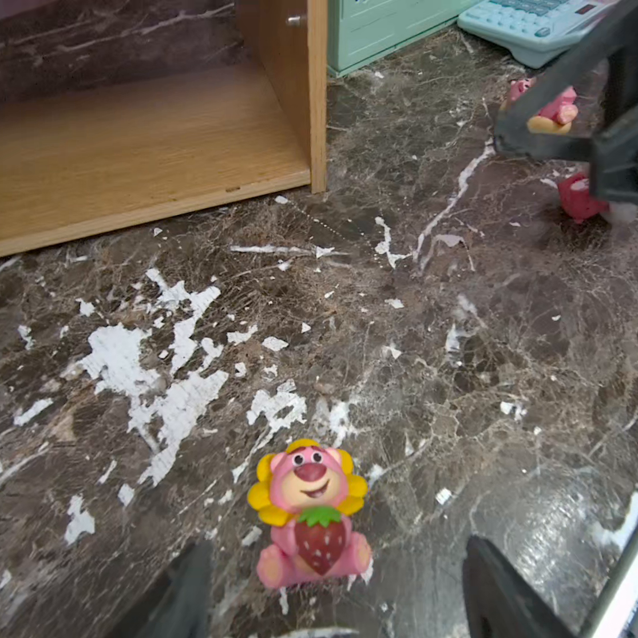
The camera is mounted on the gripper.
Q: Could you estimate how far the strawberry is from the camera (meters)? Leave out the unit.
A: 0.157
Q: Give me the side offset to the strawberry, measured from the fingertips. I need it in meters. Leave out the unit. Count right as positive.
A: -0.008
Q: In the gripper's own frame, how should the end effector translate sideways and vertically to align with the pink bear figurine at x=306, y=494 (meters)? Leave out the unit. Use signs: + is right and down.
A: [-0.014, 0.046]
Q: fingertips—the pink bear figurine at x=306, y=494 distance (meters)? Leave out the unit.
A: 0.078
